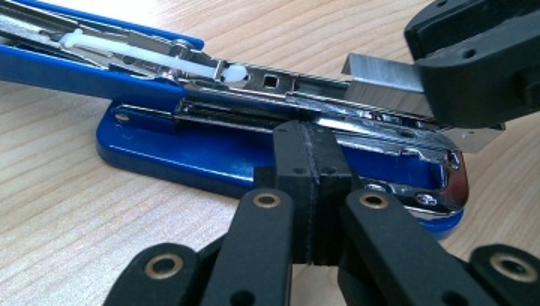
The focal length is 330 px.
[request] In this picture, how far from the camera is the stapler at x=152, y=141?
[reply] 111 mm
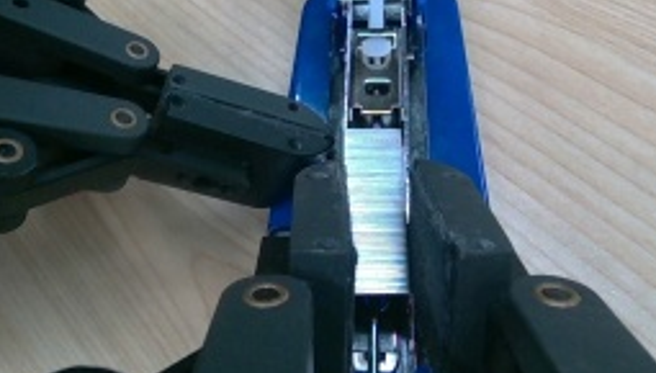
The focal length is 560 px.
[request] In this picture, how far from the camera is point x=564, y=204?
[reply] 148 mm
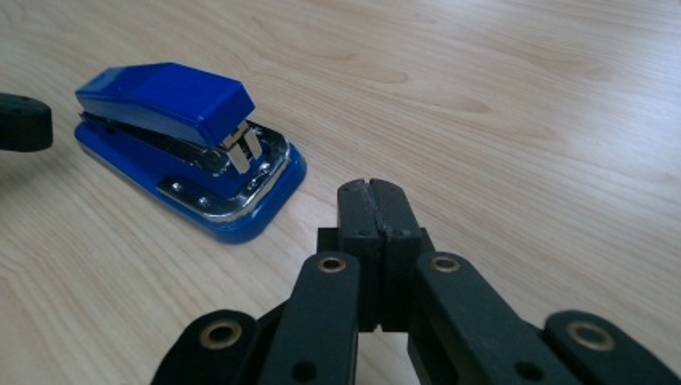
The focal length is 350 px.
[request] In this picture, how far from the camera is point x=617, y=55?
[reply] 201 mm
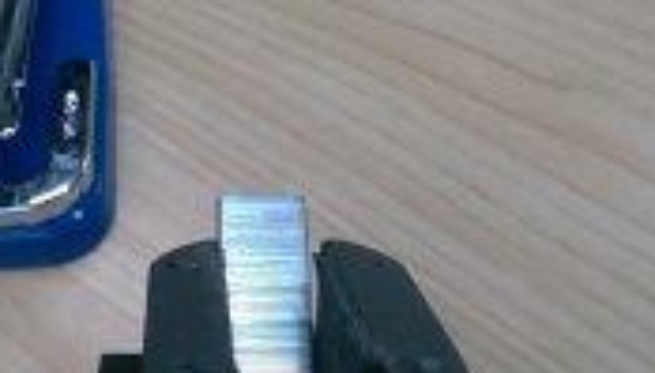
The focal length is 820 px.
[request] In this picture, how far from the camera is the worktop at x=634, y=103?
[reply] 221 mm
